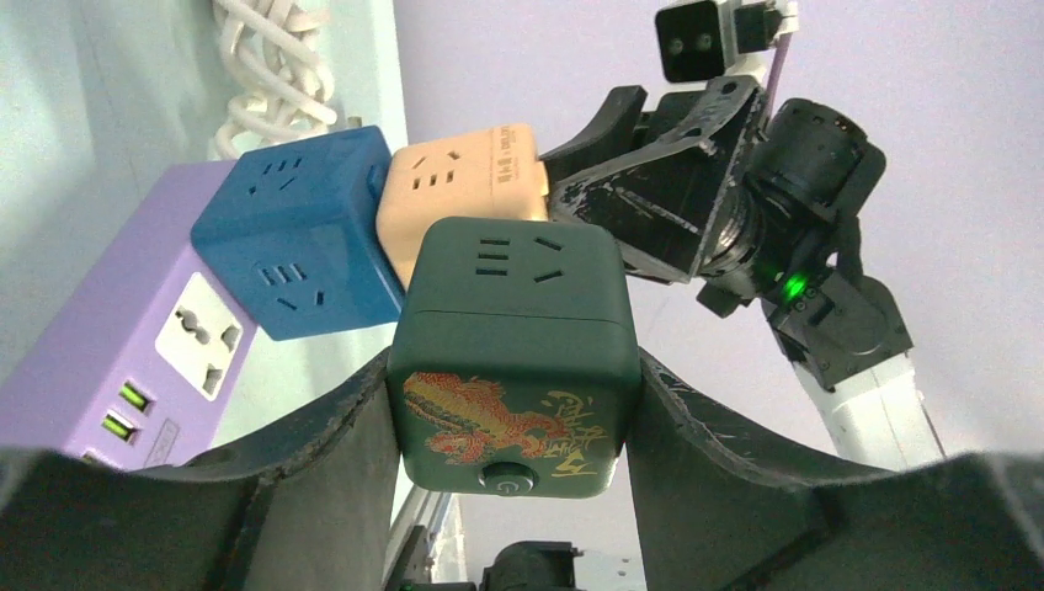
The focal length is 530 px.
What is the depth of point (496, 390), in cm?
11.2
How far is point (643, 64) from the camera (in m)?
0.652
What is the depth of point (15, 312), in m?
0.149
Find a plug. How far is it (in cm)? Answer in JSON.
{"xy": [516, 372], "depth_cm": 11.0}
